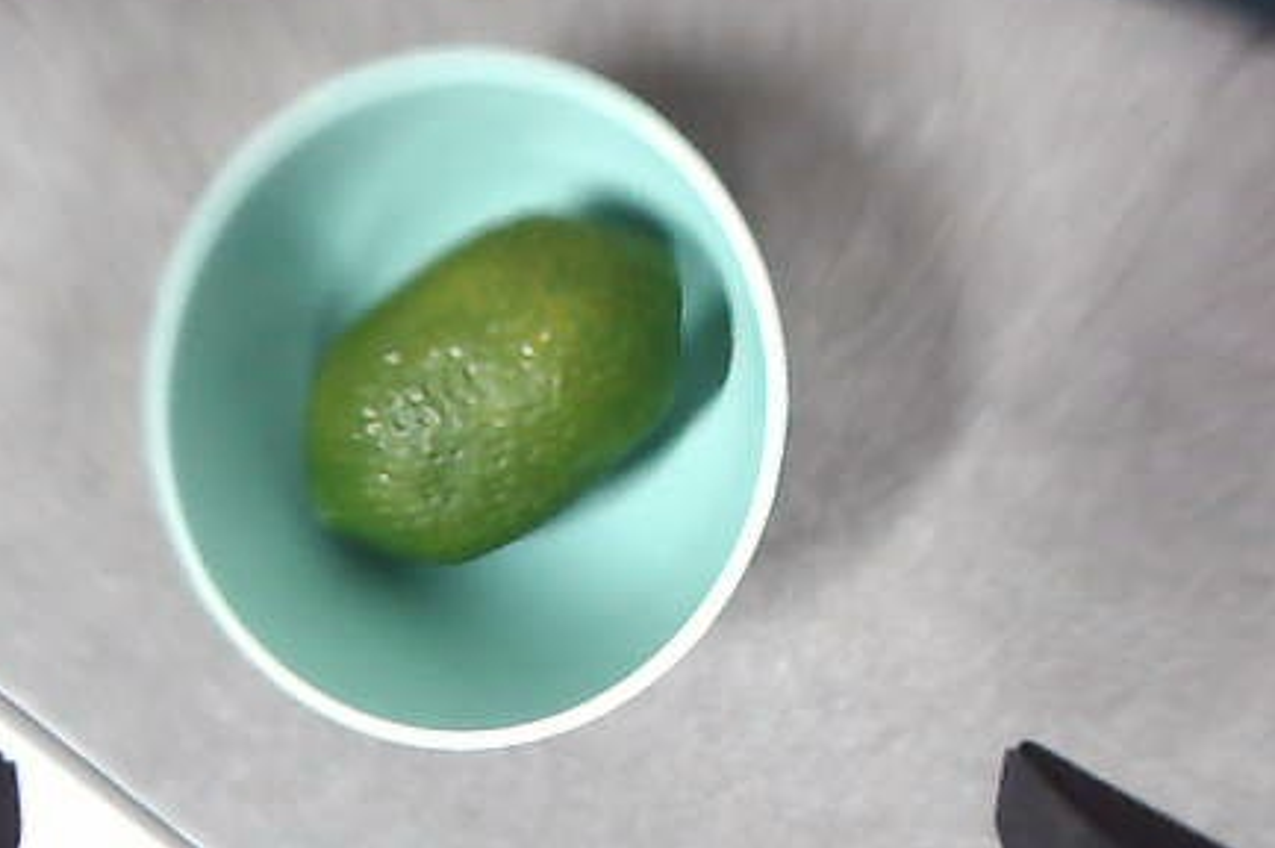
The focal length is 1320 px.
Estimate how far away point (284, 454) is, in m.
0.278
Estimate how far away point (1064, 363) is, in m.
0.247
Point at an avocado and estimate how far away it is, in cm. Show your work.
Pixel: (496, 384)
Edge pixels: (320, 512), (674, 259)
Span in the image = sqrt((674 - 320)**2 + (512 - 259)**2) = 435 px
True span ~ 8.3 cm
Distance = focal length * true span / span in the image = 1320 * 8.3 / 435 = 25.2 cm
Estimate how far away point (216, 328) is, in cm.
26.8
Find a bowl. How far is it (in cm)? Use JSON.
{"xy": [178, 354], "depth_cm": 26.4}
